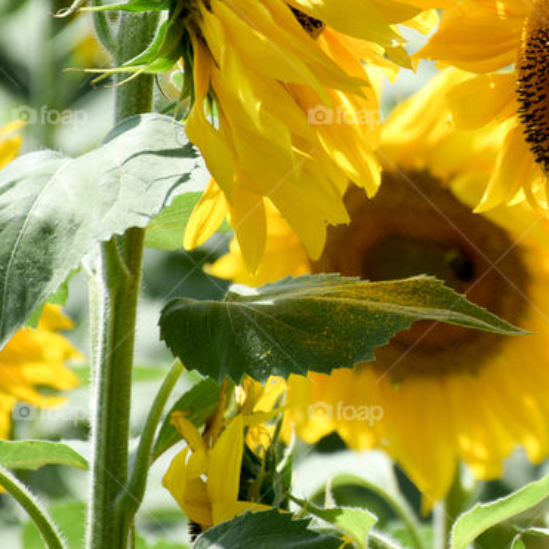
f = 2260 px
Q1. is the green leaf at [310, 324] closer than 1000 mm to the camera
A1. Yep

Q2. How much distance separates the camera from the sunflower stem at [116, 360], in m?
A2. About 0.817 m

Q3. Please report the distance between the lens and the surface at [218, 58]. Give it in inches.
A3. About 30.4 in

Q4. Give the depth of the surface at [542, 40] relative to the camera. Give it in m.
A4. About 0.882 m

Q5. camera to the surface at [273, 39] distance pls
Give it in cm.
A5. About 77.6 cm

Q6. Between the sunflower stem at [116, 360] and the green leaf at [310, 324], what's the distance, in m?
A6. About 0.078 m

